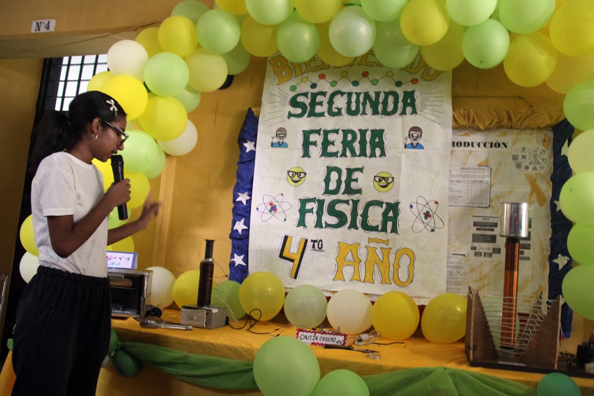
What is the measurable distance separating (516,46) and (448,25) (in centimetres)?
31

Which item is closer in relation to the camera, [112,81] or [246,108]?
[112,81]

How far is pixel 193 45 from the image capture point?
2.62m

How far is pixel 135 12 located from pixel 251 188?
1.52m

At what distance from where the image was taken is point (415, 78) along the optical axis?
106 inches

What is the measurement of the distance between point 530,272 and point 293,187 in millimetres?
1297

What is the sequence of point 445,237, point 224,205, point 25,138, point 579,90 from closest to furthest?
point 579,90, point 445,237, point 224,205, point 25,138

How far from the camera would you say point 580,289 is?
1863 millimetres

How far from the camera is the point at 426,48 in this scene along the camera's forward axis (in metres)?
2.39

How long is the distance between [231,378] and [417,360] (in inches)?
30.9

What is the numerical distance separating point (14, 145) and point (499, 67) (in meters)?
3.95

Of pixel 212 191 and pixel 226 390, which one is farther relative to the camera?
pixel 212 191

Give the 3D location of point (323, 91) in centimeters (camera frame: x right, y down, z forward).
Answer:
(15, -61, 284)

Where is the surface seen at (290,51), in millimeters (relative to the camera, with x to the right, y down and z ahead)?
(-33, -726, 2455)

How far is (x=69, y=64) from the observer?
4.62m

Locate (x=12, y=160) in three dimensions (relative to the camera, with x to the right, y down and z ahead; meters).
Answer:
(-2.48, -0.33, 4.32)

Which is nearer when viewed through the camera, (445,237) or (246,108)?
(445,237)

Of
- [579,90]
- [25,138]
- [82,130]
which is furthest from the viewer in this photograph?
[25,138]

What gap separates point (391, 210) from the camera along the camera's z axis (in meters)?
2.63

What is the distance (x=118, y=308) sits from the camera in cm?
251

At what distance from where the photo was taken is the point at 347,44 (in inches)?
91.2

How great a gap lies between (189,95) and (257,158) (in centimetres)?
52

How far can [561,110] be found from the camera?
246 centimetres
